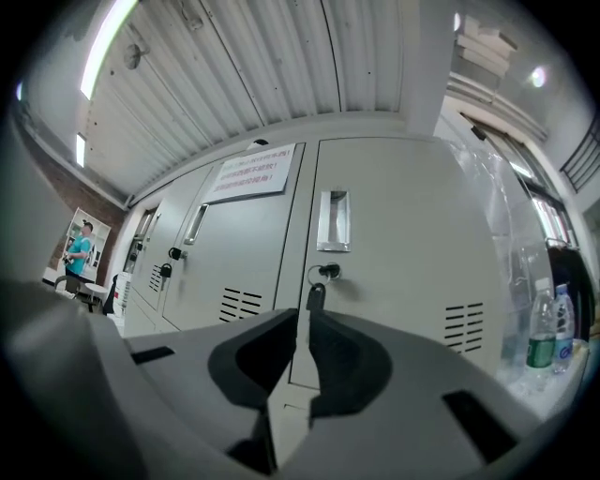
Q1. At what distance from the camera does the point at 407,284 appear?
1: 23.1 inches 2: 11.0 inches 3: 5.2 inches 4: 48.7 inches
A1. 3

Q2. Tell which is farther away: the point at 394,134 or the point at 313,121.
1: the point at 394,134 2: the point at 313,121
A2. 2

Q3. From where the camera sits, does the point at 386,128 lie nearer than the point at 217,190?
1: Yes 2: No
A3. 2

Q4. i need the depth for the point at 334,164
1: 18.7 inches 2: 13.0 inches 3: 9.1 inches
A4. 3

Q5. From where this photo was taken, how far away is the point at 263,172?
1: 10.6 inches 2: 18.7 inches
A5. 1

